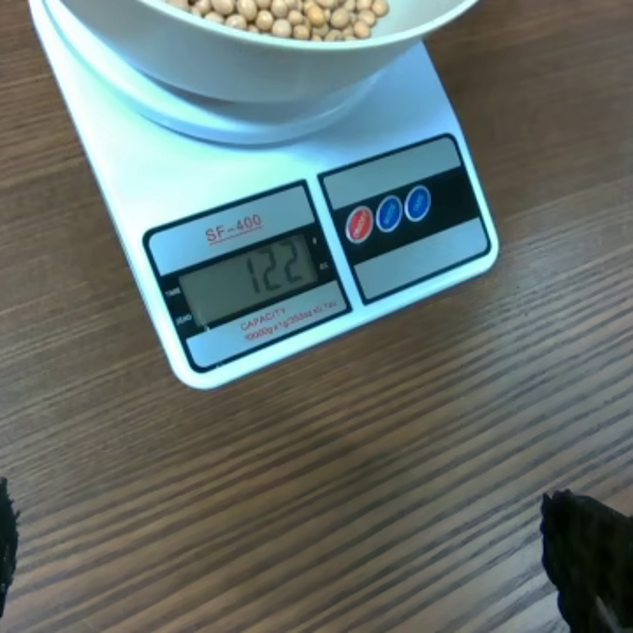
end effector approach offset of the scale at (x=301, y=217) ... 14.7 centimeters
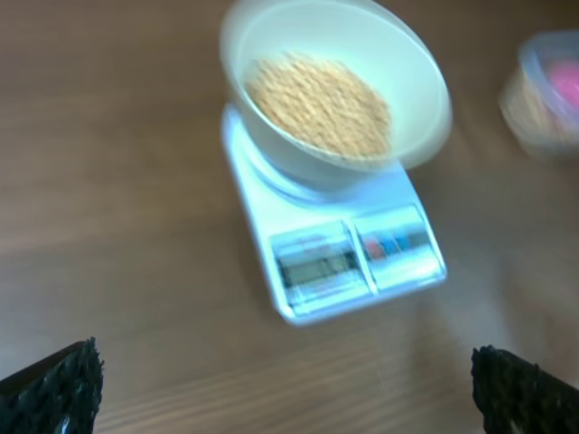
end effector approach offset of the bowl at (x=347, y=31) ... 31.2 centimeters
